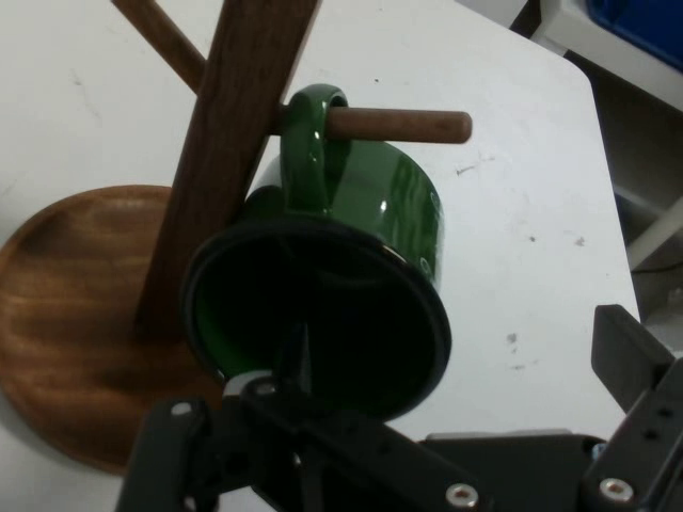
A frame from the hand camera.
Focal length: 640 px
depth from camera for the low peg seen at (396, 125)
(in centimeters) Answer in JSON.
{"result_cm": 19.5}
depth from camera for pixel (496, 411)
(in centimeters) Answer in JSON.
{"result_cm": 35.3}
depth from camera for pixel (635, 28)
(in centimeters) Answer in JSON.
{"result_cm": 100.5}
